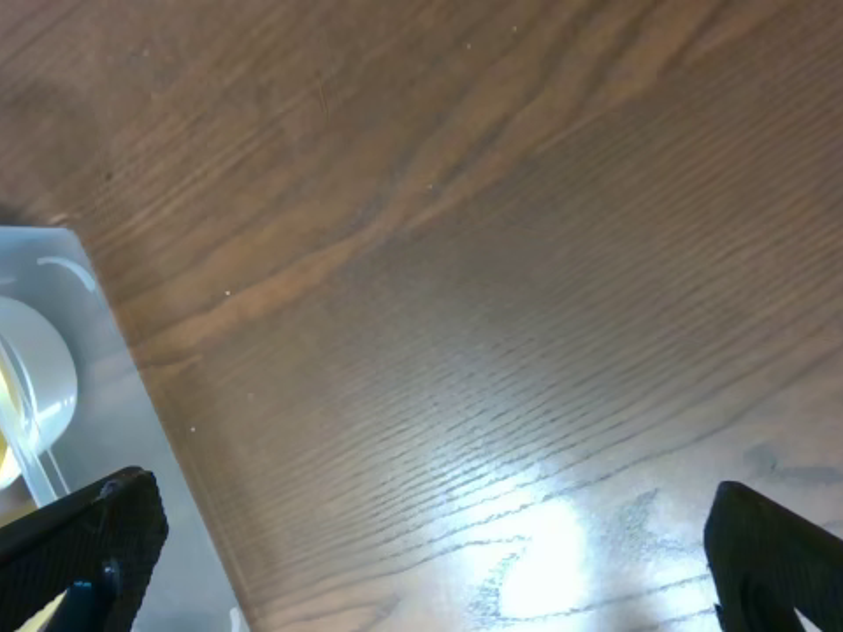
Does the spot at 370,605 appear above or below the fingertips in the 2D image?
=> below
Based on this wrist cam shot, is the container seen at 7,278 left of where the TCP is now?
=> yes
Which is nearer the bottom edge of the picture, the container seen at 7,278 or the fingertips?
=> the fingertips
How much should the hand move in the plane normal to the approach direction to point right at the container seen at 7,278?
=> 204 millimeters to the left; 27 millimeters down
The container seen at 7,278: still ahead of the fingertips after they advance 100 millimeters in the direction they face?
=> yes
